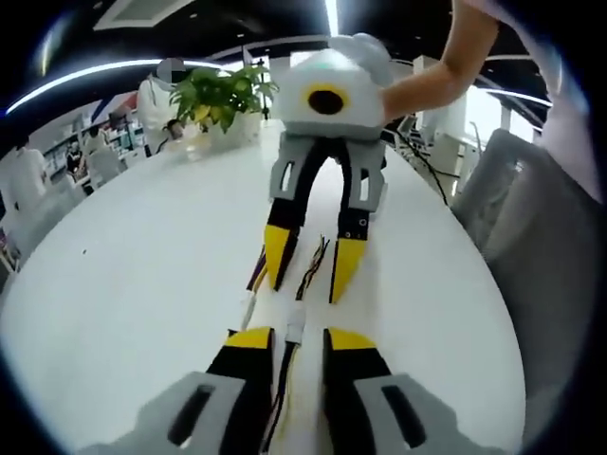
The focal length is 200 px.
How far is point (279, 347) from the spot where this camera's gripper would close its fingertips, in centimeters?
2.7

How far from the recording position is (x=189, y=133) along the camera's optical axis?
59.2 cm

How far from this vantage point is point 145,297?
14.1 centimetres

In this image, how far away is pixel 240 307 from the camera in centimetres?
14.1

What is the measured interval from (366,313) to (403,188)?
0.261m

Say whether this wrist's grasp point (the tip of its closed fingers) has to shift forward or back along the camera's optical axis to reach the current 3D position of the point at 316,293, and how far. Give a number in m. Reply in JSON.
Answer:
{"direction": "forward", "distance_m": 0.028}

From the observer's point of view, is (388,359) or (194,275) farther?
(194,275)

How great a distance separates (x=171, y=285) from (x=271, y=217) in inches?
4.60

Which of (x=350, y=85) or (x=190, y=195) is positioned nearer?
(x=350, y=85)

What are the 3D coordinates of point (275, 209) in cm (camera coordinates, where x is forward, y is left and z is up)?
(15.0, 2.0, 1.9)

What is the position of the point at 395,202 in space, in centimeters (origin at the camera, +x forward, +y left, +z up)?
(26.9, -13.7, 4.8)

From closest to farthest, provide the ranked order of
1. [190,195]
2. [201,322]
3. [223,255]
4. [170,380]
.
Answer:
[170,380]
[201,322]
[223,255]
[190,195]

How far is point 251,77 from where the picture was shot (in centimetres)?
46.9

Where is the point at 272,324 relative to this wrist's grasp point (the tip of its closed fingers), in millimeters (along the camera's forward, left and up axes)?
(6, 18, -12)

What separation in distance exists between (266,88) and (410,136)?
312.9cm

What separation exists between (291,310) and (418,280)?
11.5cm

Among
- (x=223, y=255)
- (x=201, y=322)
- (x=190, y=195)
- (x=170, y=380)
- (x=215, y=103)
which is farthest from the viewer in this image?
(x=215, y=103)

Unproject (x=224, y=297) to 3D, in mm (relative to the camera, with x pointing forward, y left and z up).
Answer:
(149, 63, -50)

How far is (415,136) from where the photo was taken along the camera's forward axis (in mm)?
2691

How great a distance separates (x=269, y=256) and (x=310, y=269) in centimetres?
4.2

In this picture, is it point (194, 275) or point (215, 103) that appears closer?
point (194, 275)

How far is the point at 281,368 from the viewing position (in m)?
0.105

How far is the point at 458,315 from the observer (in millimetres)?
120

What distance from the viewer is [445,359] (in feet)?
0.306

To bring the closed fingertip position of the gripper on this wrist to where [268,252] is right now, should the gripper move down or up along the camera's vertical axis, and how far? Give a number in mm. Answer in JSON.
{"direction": "up", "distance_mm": 37}

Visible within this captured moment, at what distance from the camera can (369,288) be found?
153 millimetres
